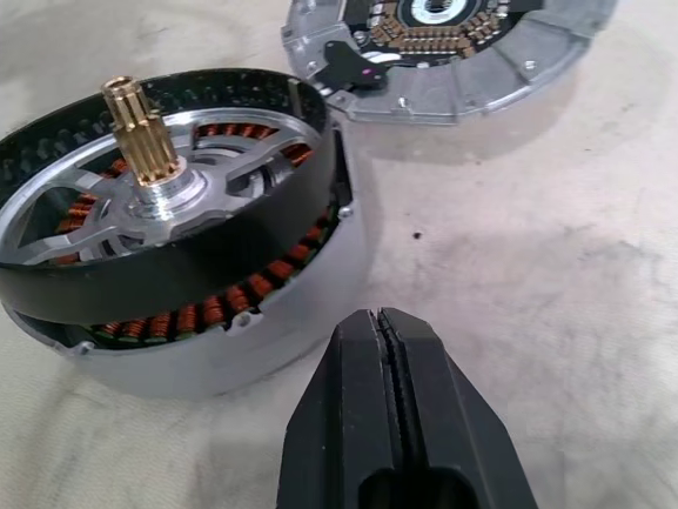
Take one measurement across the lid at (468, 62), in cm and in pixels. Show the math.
Real span ≈ 7.9 cm
Edge pixels: (290, 62), (575, 62)
Apparent span = 575 − 290 = 285 px
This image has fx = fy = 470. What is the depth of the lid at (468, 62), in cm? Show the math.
Depth = focal length × real span / apparent span = 470 × 7.9 / 285 = 13.0 cm
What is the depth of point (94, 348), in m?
0.10
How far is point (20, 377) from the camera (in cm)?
12.6
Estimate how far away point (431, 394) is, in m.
0.07
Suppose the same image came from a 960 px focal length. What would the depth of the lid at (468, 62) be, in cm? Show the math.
Depth = focal length × real span / apparent span = 960 × 7.9 / 285 = 26.6 cm
